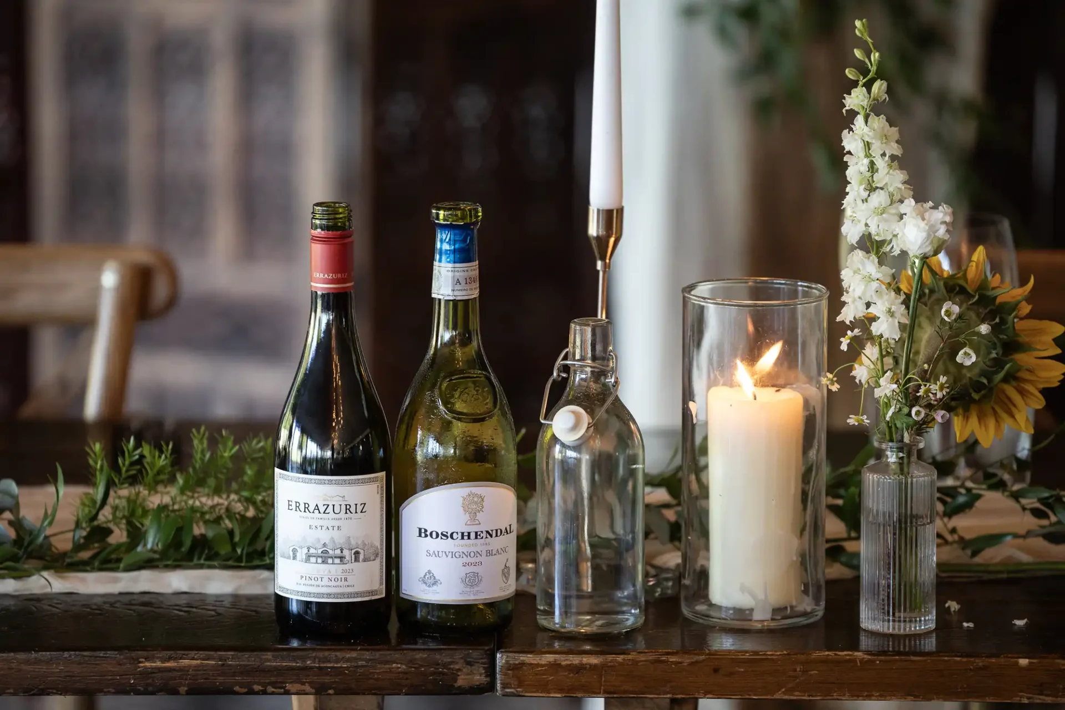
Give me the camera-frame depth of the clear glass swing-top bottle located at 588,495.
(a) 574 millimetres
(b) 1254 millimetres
(b) 1254 millimetres
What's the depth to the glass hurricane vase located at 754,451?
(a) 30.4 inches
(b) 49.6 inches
(b) 49.6 inches
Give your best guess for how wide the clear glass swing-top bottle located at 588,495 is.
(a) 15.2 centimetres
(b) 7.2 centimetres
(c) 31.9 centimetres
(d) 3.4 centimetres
(b) 7.2 centimetres
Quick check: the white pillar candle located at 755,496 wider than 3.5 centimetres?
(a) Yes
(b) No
(a) Yes
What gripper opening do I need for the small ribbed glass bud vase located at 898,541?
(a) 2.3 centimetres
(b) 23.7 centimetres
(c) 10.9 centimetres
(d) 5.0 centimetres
(d) 5.0 centimetres
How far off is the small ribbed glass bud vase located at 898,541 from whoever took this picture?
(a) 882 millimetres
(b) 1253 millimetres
(b) 1253 millimetres
